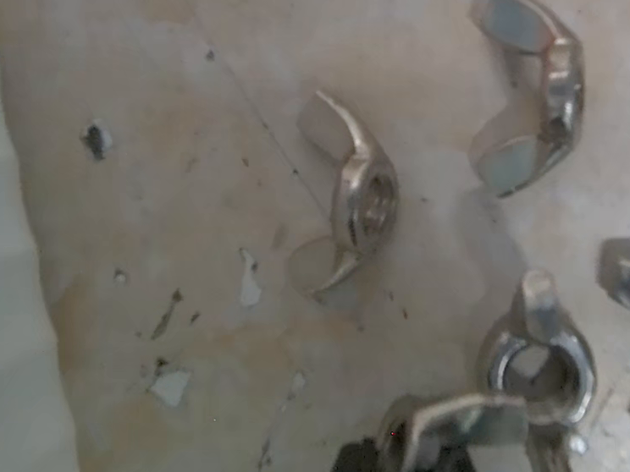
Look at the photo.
Measured from the camera, the closer of the spot at <90, 425> and the spot at <458, 113> is the spot at <458, 113>.
In camera coordinates, the spot at <114, 52> has a depth of 11.2 cm.
The depth of the spot at <196, 344> is 11.8 cm.
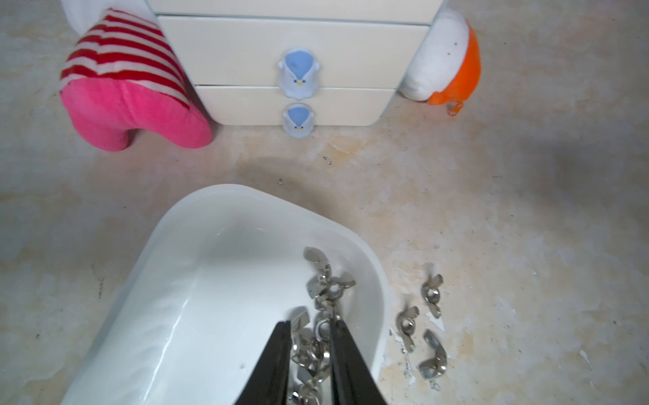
Measured from the camera, the closer of the spot at <561, 67> and the spot at <93, 129> is the spot at <93, 129>.
In camera coordinates, the spot at <466, 117> has a depth of 26.2 cm.
The depth of the spot at <319, 123> is 23.9 cm.
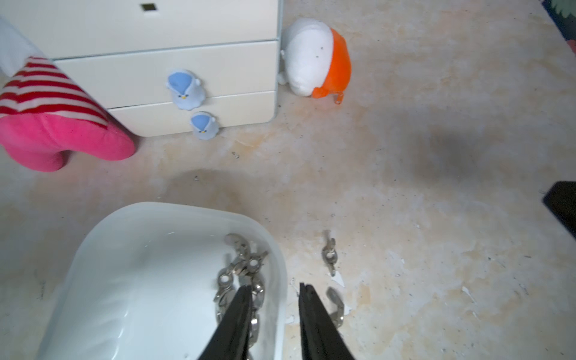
In camera coordinates, the spot at <339, 110> has a depth of 27.5 cm.
The depth of the spot at <399, 181> is 24.9 cm.
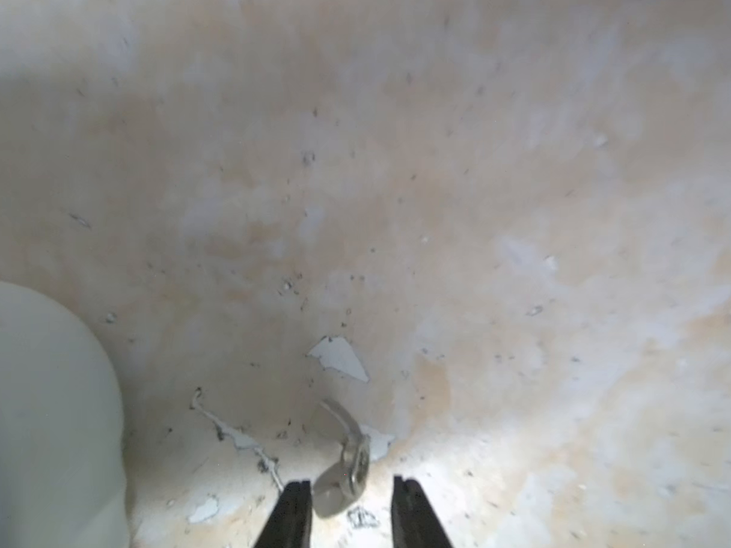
In camera coordinates, the spot at <448, 56> has a depth of 13.8 cm.
The depth of the spot at <489, 205> is 13.8 cm.
